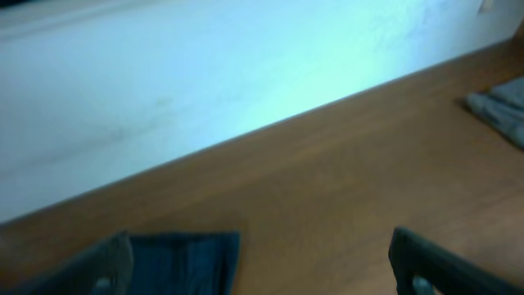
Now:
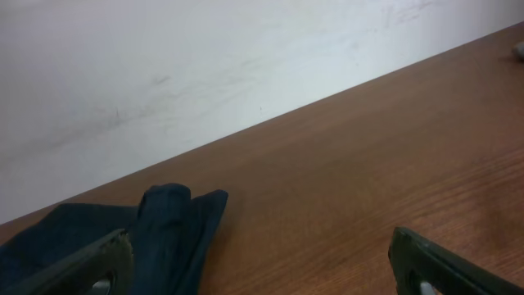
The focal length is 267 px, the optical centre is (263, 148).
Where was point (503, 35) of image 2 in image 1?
[463, 63]
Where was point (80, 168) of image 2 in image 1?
[82, 173]
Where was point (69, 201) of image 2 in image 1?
[73, 201]
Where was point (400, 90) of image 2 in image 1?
[373, 118]
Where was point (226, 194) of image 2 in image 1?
[238, 235]
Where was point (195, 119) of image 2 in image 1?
[192, 130]
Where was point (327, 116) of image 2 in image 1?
[310, 138]
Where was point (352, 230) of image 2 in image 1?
[327, 270]
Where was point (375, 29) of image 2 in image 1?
[363, 53]
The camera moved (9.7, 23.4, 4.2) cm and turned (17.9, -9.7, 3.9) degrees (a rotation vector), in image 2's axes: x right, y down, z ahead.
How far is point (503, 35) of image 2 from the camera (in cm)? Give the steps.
Match in image 1: (463, 63)
Lens distortion: small
Corrected for the turn = (463, 63) rotated by (-17.9, 9.7, -3.9) degrees = (524, 127)
Disparity in y = 127 - 35 = 92 px
Pixels from centre = 127 - 148 = -21 px
Depth = (focal length * move down - pixels from centre * move ahead) / disparity = (267 * 23.4 - (-21) * 4.2) / 92 = (6247.8 - (-88.2)) / 92 = 6336 / 92 = 68.9 cm
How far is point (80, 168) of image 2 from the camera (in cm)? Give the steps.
Match in image 1: (82, 173)
Lens distortion: small
Corrected for the turn = (82, 173) rotated by (-17.9, 9.7, -3.9) degrees = (135, 267)
Disparity in y = 267 - 168 = 99 px
Pixels from centre = 267 - 148 = 119 px
Depth = (focal length * move down - pixels from centre * move ahead) / disparity = (267 * 23.4 - 119 * 4.2) / 99 = (6247.8 - 499.8) / 99 = 5748 / 99 = 58.1 cm
